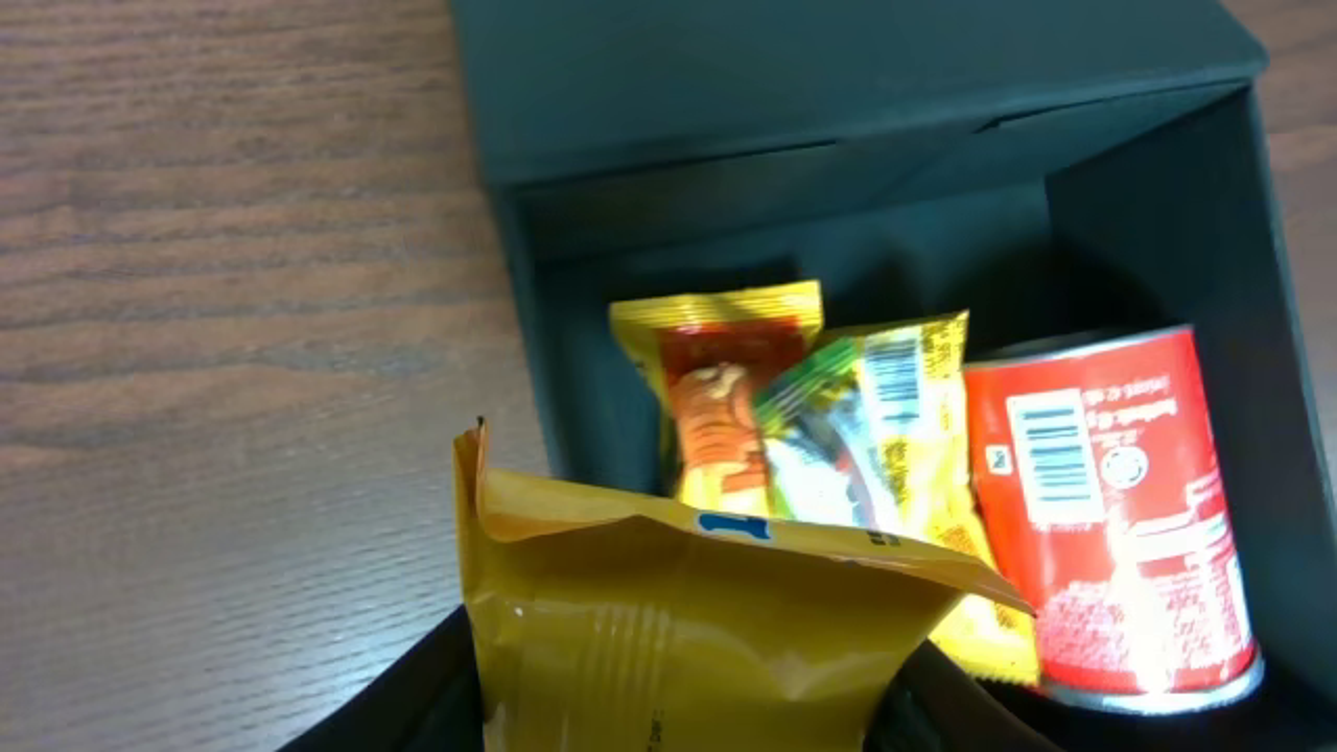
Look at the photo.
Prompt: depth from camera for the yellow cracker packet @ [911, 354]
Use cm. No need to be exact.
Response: About 19 cm

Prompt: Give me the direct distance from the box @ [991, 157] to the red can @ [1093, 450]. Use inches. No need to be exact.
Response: About 3 in

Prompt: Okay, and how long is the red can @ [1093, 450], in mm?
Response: About 100 mm

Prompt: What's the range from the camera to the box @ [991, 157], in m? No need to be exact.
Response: About 0.19 m

